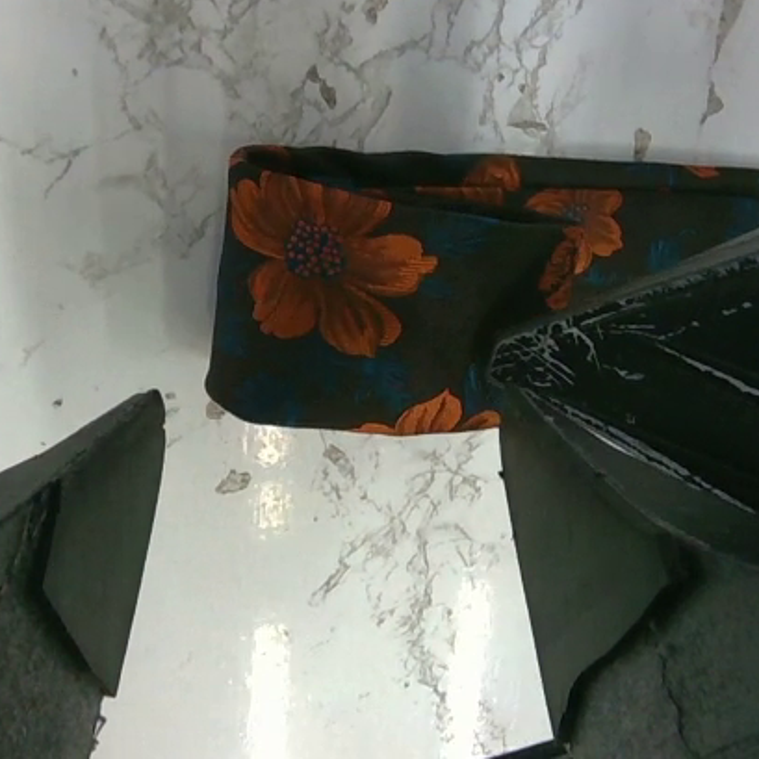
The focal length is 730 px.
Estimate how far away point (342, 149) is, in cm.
21.3
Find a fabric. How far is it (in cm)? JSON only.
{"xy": [375, 271], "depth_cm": 16.8}
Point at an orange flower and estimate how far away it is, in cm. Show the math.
Position in the image: (321, 277)
Endpoints: (306, 333), (343, 191)
Size in pixels = √((343 - 306)² + (333 - 191)²) = 147 px
Actual size ≈ 3.5 cm
Distance from the camera = focal length × actual size / size in pixels = 730 × 3.5 / 147 = 17.4 cm
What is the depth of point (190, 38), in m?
0.191
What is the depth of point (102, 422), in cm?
11.9
